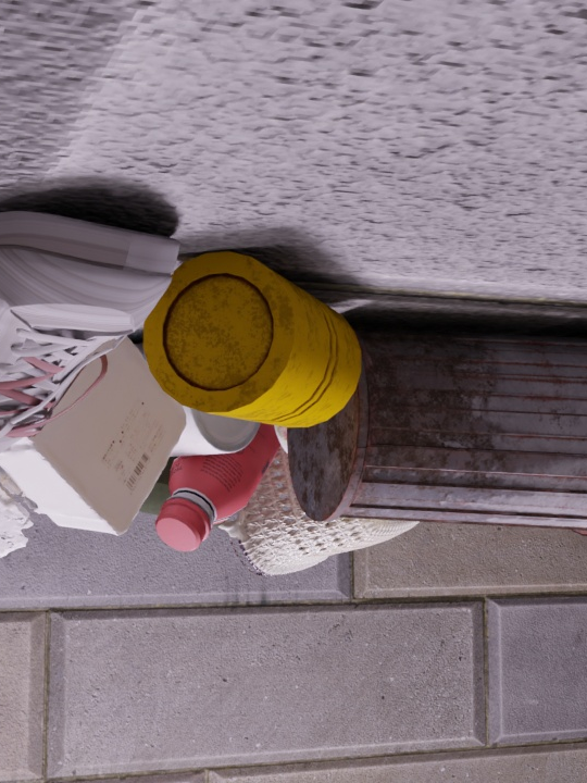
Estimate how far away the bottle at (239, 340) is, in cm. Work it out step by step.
Edge pixels: (143, 340), (359, 340)
Actual size ≈ 10.7 cm
Size in the image = 359 - 143 = 216 px
Focal length ≈ 1000 px
Distance = focal length * actual size / size in the image = 1000 * 10.7 / 216 = 49.5 cm
